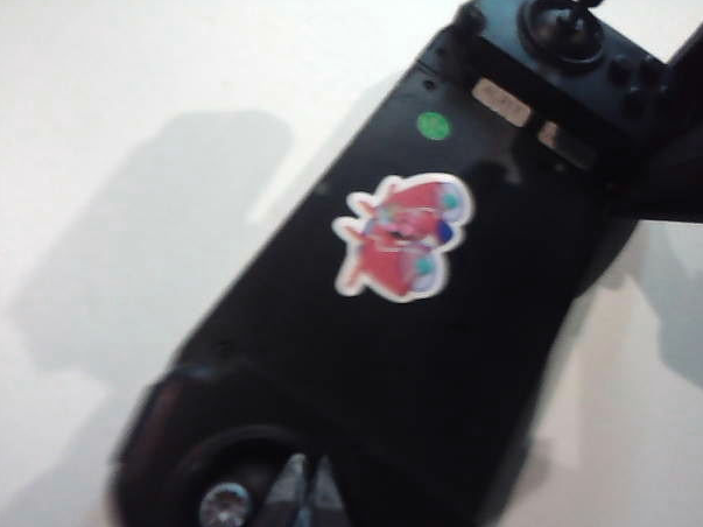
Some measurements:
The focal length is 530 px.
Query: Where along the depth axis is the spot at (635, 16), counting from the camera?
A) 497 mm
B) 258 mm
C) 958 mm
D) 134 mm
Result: B)
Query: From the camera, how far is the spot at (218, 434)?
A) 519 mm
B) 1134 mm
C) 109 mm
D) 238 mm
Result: C)
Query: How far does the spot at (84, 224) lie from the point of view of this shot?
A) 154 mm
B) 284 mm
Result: A)
